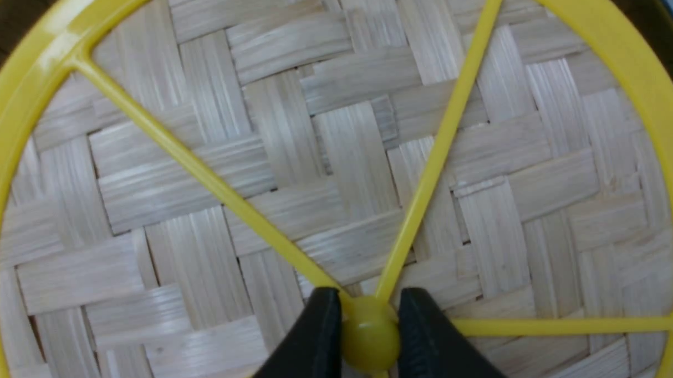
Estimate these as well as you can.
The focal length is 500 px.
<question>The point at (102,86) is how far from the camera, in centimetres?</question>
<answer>12.1 cm</answer>
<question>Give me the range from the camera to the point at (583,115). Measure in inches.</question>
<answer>4.9 in</answer>
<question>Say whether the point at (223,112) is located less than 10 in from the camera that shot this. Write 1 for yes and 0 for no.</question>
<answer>1</answer>
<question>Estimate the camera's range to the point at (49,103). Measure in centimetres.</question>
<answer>12.3 cm</answer>
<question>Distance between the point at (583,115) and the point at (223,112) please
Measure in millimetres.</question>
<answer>88 mm</answer>
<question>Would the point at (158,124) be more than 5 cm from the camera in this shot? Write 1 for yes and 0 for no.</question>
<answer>1</answer>
